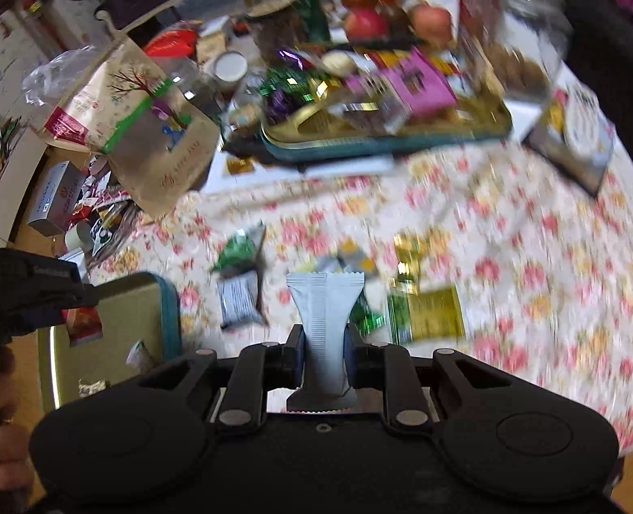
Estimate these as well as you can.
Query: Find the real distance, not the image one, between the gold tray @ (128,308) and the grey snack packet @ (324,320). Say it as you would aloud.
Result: thirty-one centimetres
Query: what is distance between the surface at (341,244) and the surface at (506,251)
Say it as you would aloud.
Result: sixteen centimetres
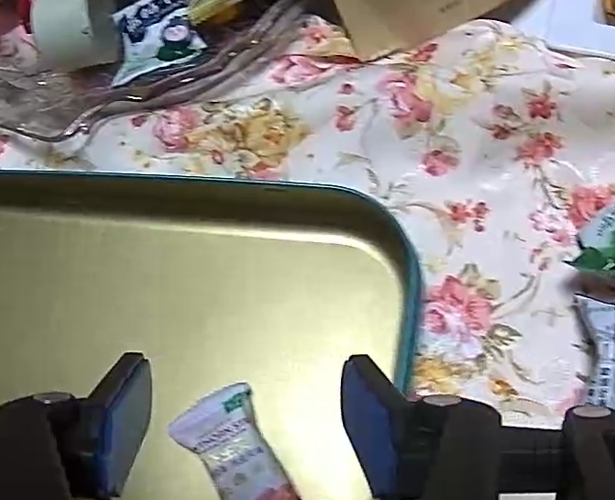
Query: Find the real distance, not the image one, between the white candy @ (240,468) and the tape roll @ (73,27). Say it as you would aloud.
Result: twenty-two centimetres
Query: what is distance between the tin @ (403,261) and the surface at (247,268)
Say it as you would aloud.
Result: six centimetres
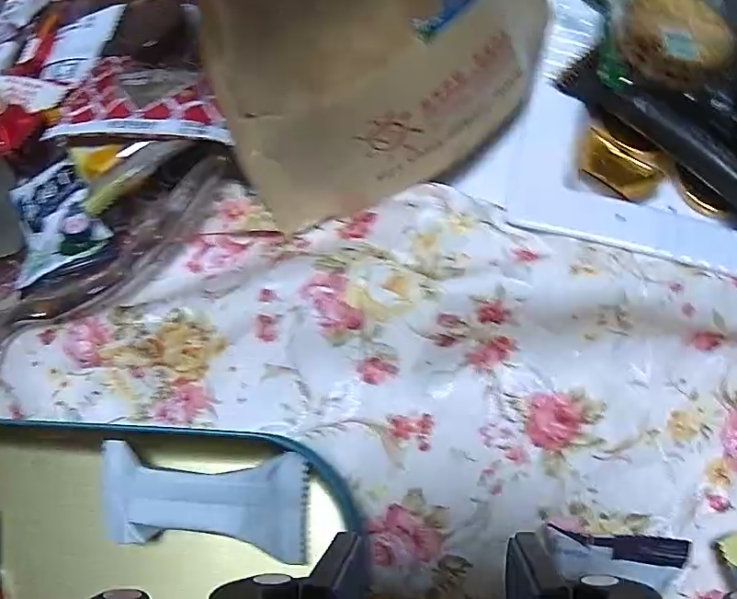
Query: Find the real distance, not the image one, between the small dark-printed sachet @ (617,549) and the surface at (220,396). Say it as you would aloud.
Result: sixteen centimetres
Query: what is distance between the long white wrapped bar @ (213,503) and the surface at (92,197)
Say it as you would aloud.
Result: thirteen centimetres
